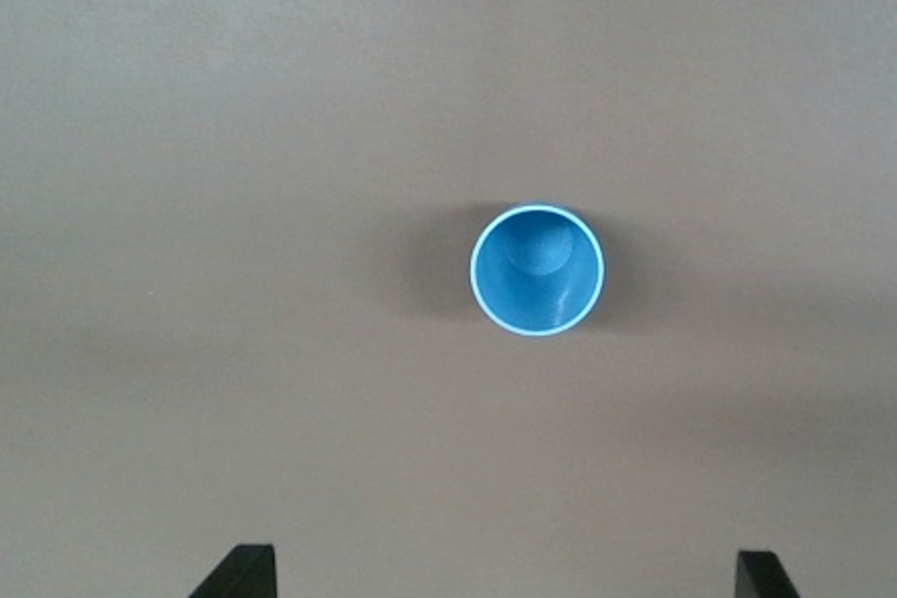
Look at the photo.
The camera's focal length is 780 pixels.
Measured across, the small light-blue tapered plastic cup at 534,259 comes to 8.6 cm.
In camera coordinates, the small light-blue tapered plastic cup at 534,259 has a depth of 56.2 cm.
